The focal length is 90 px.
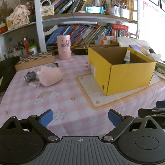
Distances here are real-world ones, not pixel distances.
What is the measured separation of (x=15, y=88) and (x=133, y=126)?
479mm

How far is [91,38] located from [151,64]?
2.096 feet

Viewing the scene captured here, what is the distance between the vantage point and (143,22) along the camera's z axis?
991 millimetres

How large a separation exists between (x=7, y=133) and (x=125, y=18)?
3.400 feet

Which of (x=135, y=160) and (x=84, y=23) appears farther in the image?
(x=84, y=23)

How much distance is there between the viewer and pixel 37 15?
498 millimetres

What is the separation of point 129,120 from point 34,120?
93mm

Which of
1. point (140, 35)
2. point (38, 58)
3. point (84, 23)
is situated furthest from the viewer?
point (140, 35)

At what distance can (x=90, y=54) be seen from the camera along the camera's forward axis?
0.417 metres

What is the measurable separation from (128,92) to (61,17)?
2.472ft

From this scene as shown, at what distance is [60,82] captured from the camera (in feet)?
1.333

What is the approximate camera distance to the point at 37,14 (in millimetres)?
489

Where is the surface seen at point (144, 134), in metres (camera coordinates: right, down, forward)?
(0.047, 0.039, 0.053)

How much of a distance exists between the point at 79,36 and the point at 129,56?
1.733ft

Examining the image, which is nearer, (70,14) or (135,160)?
(135,160)

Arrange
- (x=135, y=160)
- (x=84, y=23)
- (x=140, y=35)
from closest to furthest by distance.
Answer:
(x=135, y=160) < (x=84, y=23) < (x=140, y=35)

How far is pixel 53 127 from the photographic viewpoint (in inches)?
9.39

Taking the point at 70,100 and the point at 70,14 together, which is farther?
the point at 70,14

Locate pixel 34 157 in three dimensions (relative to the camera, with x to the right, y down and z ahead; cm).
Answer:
(-2.7, 4.2, 3.6)

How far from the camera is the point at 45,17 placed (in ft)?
1.781

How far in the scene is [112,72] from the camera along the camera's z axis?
0.271 m

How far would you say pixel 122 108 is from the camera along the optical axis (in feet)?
0.955

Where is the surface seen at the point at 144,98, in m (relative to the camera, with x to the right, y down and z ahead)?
(0.247, 0.059, 0.318)
